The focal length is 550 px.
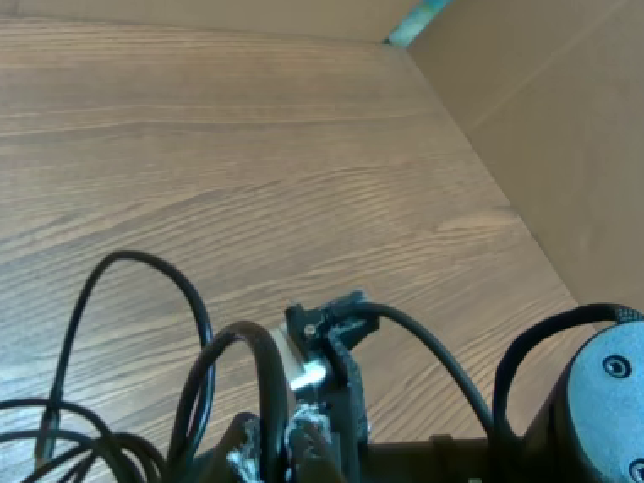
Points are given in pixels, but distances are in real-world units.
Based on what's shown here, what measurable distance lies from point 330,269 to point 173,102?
0.907ft

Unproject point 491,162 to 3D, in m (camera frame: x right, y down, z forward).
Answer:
(0.311, -0.145, 1.043)

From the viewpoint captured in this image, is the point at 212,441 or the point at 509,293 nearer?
the point at 212,441

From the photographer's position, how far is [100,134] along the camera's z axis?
56.5 centimetres

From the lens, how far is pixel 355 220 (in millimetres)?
740

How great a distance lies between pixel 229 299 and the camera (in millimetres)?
555

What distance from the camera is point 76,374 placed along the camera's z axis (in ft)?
1.41

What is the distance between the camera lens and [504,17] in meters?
0.98

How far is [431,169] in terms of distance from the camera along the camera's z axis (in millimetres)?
925

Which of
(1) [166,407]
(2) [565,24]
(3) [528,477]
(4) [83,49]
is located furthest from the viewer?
(2) [565,24]

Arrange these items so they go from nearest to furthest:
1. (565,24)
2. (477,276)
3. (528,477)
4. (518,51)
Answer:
(528,477), (477,276), (565,24), (518,51)

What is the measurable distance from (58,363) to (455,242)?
604mm

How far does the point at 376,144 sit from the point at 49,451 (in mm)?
632

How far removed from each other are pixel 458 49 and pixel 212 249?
69.8cm

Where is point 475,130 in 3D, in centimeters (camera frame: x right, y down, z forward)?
(28.5, -20.7, 105.2)

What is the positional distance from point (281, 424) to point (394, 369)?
0.57 m

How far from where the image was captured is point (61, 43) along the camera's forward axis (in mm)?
596

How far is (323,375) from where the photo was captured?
0.24 m

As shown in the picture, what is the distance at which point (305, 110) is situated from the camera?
80.0cm

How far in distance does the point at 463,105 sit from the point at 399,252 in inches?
17.10

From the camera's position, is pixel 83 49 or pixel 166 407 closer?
pixel 166 407

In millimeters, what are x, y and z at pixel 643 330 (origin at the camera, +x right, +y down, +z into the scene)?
(87, 24, 155)

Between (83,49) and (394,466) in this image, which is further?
(83,49)
